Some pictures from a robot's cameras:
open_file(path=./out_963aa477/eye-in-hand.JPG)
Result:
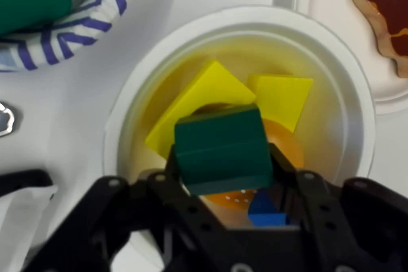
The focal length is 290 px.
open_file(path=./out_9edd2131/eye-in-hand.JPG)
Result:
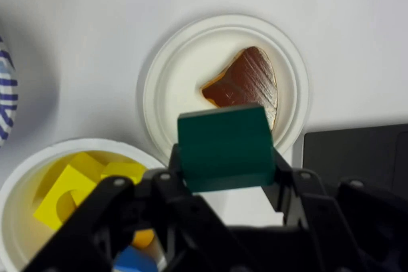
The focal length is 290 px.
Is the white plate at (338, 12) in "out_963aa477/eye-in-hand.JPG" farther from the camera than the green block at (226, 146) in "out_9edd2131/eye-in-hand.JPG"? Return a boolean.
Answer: true
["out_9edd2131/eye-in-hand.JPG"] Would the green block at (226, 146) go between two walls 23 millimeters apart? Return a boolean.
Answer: false
